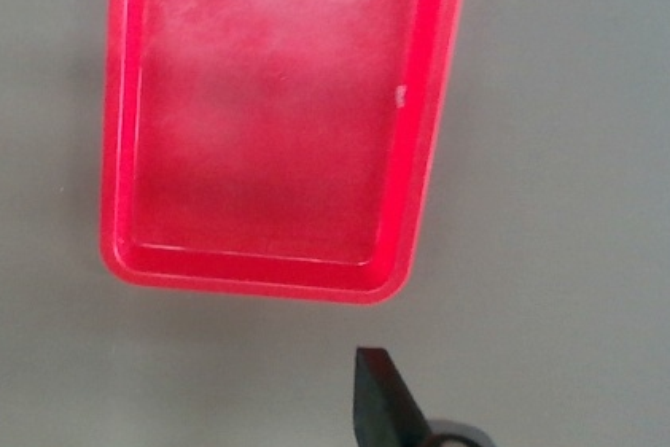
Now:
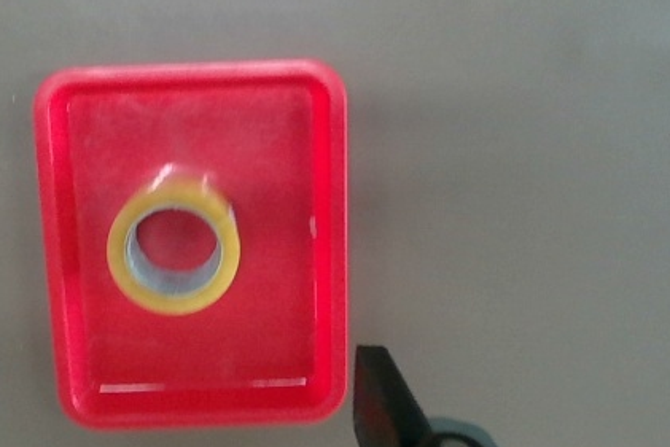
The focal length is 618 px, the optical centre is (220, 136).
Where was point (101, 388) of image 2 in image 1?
[146, 241]
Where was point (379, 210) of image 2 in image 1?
[475, 87]
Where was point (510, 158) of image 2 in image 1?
[629, 46]
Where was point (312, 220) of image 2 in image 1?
[401, 88]
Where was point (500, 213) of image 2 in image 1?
[605, 107]
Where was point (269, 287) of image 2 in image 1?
[341, 156]
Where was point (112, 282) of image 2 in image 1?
[171, 129]
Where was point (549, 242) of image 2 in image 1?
[651, 146]
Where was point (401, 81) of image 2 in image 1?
out of view
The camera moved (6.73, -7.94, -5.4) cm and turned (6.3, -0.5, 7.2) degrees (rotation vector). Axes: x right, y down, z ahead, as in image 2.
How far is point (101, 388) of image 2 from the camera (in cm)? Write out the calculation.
In image 1: (146, 241)
Lens distortion: small
Without the rotation = (146, 241) rotated by (-6.3, 0.5, -7.2) degrees = (168, 321)
Parallax in x = 168 − 101 = 67 px
Pixels from centre = 168 − 220 = -52 px
Depth = (focal length × move right − pixels from centre × move ahead) / parallax = (618 × 6.73 − (-52) × (-5.4)) / 67 = (4159.14 − 280.8) / 67 = 3878.34 / 67 = 57.9 cm
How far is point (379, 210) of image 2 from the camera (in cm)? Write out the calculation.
In image 1: (475, 87)
Lens distortion: small
Without the rotation = (475, 87) rotated by (-6.3, 0.5, -7.2) degrees = (476, 123)
Parallax in x = 476 − 379 = 97 px
Pixels from centre = 476 − 220 = 256 px
Depth = (focal length × move right − pixels from centre × move ahead) / parallax = (618 × 6.73 − 256 × (-5.4)) / 97 = (4159.14 − (-1382.4)) / 97 = 5541.54 / 97 = 57.1 cm
